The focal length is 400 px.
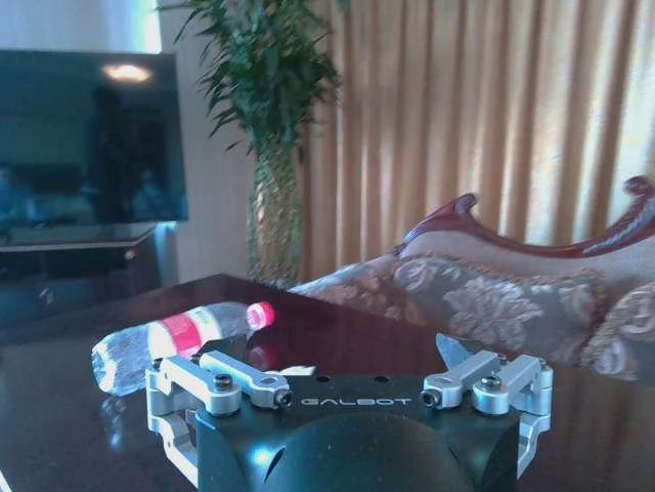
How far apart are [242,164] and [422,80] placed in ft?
4.66

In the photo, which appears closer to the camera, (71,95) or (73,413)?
(73,413)

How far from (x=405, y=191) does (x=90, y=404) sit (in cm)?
224.0

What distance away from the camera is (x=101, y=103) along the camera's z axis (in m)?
2.14

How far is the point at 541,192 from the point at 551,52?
641 millimetres

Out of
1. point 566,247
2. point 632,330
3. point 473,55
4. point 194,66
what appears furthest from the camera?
point 194,66

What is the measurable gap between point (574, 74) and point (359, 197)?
51.81 inches

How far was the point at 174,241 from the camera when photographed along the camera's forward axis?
267.0cm

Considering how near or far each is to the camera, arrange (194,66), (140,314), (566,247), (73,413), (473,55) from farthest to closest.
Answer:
1. (194,66)
2. (473,55)
3. (566,247)
4. (140,314)
5. (73,413)

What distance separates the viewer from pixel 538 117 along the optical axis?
1918 mm

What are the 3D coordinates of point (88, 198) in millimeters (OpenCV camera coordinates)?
(-1300, -278, 2209)

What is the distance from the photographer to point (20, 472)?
1.032 feet

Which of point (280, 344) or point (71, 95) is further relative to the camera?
point (71, 95)

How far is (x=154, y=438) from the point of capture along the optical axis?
34.3 centimetres

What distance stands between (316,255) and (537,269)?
67.64 inches

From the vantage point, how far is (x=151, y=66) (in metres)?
2.21

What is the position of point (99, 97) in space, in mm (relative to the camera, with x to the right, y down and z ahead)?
(-1199, -809, 2136)

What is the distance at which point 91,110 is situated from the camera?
2.13 m

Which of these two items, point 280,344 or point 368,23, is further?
point 368,23

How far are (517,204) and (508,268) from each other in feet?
2.32

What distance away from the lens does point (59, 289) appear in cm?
218.4

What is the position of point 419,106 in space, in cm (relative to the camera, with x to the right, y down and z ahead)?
(55.1, -81.6, 229.0)

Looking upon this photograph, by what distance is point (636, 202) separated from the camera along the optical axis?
1320 mm
